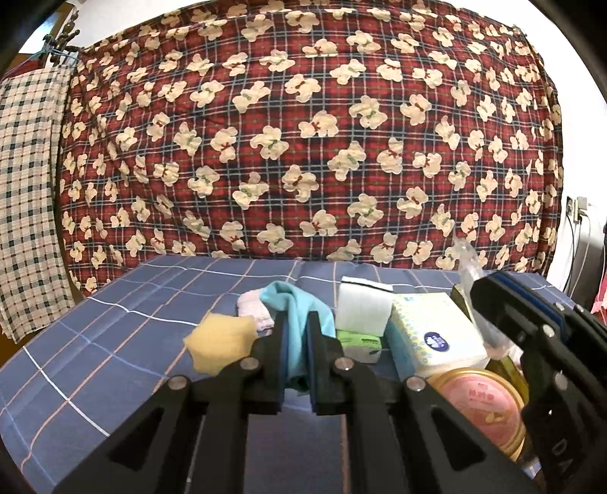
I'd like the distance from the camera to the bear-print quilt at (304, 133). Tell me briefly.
The bear-print quilt at (304, 133) is at a depth of 40.2 centimetres.

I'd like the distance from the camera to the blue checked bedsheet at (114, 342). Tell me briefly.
The blue checked bedsheet at (114, 342) is at a depth of 21.8 centimetres.

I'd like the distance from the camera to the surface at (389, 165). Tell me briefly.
The surface at (389, 165) is at a depth of 41.8 centimetres.

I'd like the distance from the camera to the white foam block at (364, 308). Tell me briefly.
The white foam block at (364, 308) is at a depth of 22.8 centimetres.

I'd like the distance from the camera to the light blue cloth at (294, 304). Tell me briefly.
The light blue cloth at (294, 304) is at a depth of 12.1 centimetres.

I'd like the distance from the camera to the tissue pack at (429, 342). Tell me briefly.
The tissue pack at (429, 342) is at a depth of 17.9 centimetres.

